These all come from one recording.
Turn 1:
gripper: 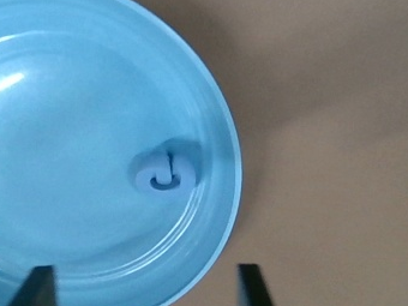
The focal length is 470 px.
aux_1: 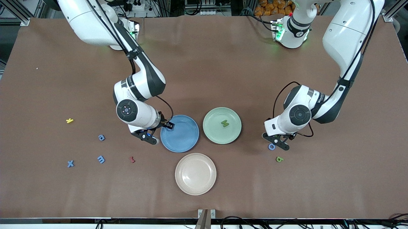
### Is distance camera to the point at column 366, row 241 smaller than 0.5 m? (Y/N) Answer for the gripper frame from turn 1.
Y

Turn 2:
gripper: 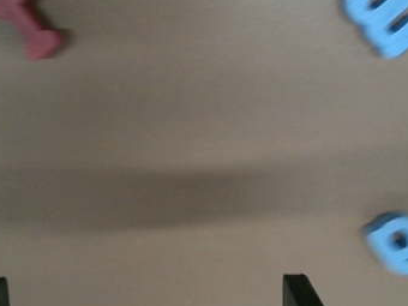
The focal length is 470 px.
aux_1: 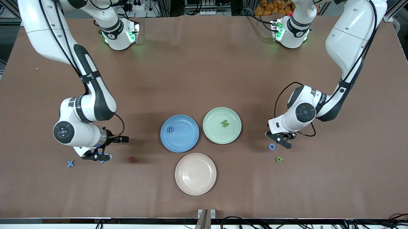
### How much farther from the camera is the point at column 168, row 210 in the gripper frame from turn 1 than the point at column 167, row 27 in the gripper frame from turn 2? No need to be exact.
0.05 m

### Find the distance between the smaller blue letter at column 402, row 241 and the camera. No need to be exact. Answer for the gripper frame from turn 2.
~0.24 m

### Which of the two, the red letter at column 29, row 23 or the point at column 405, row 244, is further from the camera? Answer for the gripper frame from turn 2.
the point at column 405, row 244

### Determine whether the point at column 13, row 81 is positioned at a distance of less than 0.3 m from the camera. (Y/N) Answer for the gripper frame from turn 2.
Y

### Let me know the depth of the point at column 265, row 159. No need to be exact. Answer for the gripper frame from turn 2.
~0.23 m

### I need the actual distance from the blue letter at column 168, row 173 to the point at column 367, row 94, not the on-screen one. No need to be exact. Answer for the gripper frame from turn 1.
~0.11 m

